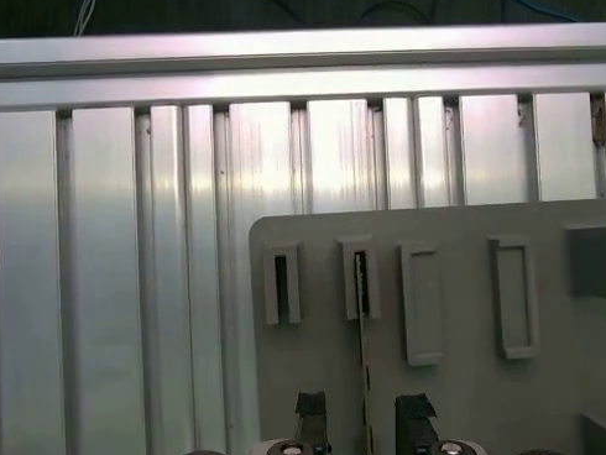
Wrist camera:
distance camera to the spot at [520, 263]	0.23 m
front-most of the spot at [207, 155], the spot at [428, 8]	the spot at [207, 155]
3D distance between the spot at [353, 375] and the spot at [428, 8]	1.07 m
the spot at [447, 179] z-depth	0.25 m
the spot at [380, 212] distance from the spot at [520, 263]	0.07 m
